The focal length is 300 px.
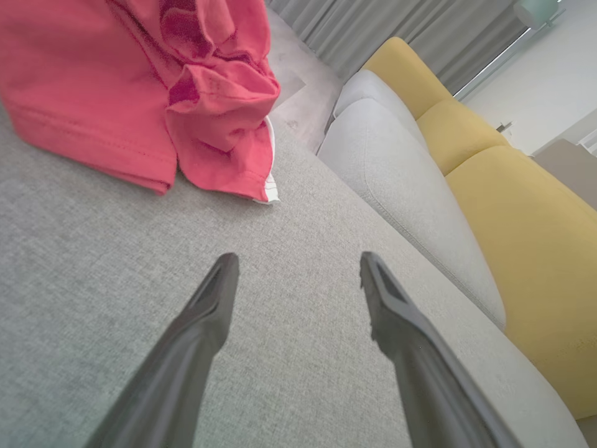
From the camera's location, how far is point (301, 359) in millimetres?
175

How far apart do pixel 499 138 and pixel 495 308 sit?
1220mm

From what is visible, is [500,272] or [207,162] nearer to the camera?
[207,162]

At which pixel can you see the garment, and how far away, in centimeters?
[148,80], 17.6 centimeters

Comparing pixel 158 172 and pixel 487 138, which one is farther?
pixel 487 138

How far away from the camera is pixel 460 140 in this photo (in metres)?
1.733

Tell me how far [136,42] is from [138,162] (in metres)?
0.063

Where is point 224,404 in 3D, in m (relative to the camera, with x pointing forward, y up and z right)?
(0.136, -0.083, -0.034)

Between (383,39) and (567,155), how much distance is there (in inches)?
93.45

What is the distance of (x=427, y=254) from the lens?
0.648 m

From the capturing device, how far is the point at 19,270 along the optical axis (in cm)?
11.6

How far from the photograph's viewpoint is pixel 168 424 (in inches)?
2.15

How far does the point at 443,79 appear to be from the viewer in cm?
326.7

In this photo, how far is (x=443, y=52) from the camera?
314.1 centimetres

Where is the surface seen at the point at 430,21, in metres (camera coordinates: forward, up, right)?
(3.037, 2.006, 1.309)

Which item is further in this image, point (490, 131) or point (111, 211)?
point (490, 131)

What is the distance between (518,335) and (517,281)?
17.4 cm

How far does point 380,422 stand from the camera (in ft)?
0.609
